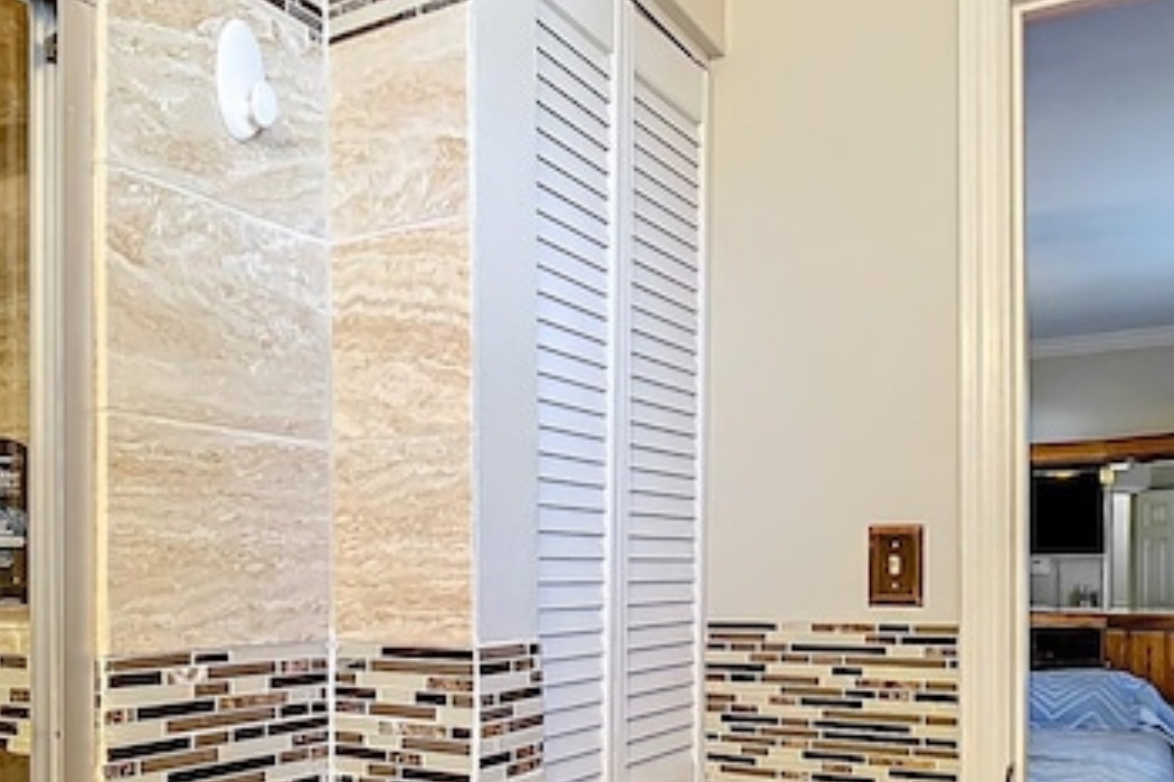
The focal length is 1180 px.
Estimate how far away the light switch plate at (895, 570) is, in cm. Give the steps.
Endpoints: (895, 524), (895, 606)
Actual size: about 11.9 cm
Size in the image = 606 - 524 = 82 px
Depth = focal length * actual size / size in the image = 1180 * 11.9 / 82 = 171.2 cm
